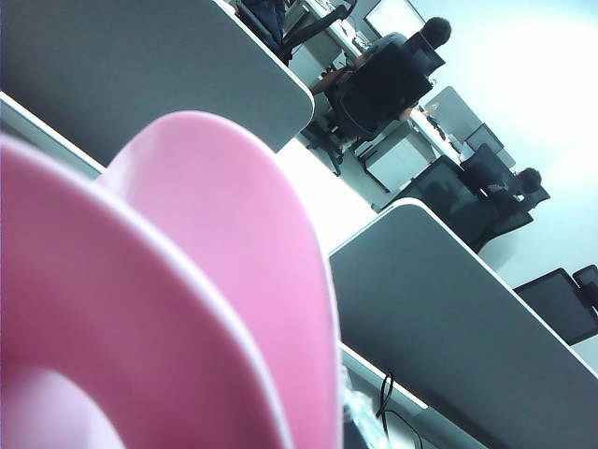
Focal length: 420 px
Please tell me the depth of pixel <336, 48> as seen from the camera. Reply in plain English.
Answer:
The range from the camera to pixel <336, 48> is 3728 mm.
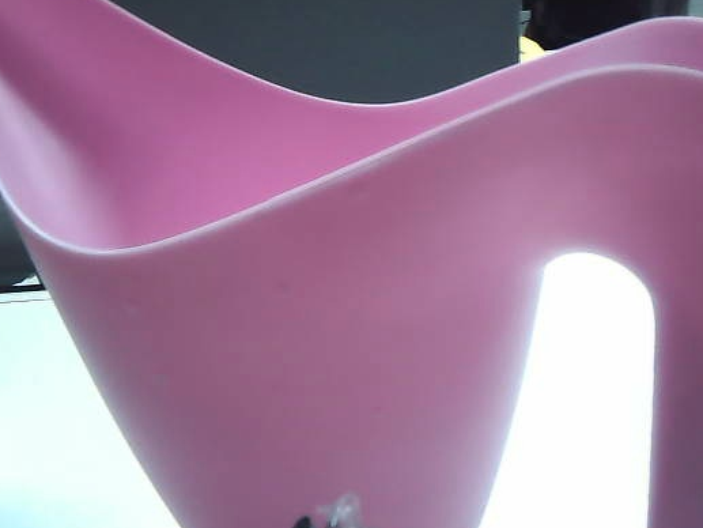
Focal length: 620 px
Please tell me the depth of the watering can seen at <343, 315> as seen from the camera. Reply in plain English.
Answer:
The range from the camera to the watering can seen at <343, 315> is 127 mm.
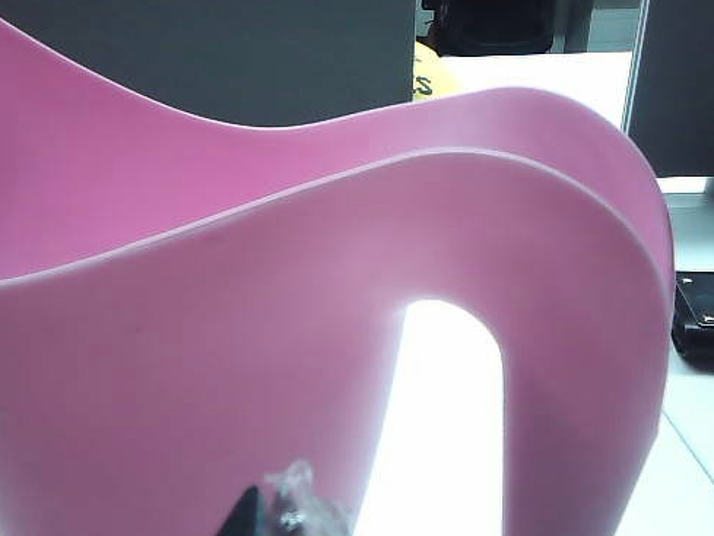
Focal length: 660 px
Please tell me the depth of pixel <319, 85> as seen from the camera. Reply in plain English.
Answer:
The range from the camera to pixel <319, 85> is 578 mm.
